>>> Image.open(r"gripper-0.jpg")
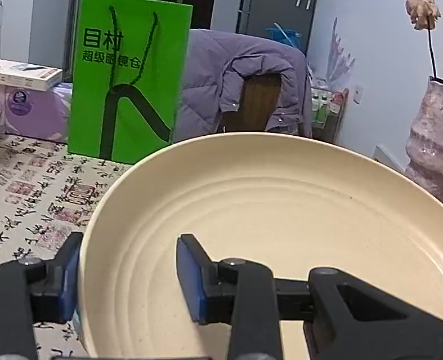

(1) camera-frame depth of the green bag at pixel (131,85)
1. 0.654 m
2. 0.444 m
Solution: 1. 0.654 m
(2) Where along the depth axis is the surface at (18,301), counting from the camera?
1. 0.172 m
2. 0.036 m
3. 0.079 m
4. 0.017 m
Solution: 3. 0.079 m
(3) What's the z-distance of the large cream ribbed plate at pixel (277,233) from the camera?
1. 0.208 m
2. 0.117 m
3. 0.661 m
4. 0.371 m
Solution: 1. 0.208 m
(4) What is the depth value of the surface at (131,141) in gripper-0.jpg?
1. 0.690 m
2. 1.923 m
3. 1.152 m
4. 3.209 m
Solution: 1. 0.690 m
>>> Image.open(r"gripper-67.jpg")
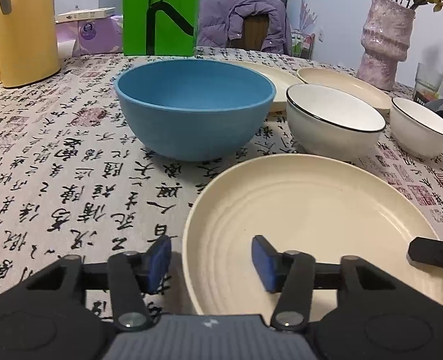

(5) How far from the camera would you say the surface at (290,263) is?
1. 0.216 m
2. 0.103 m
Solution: 2. 0.103 m
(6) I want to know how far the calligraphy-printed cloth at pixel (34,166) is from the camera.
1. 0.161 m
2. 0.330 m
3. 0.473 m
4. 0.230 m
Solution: 4. 0.230 m
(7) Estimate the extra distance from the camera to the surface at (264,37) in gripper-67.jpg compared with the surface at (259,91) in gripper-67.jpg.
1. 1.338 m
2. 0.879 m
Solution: 2. 0.879 m
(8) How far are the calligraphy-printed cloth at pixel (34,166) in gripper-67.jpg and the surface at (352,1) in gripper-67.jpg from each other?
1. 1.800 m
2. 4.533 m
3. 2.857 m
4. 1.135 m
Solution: 1. 1.800 m
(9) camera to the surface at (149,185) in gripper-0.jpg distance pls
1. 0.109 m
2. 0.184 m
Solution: 2. 0.184 m
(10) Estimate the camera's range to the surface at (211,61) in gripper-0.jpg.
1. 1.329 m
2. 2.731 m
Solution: 1. 1.329 m
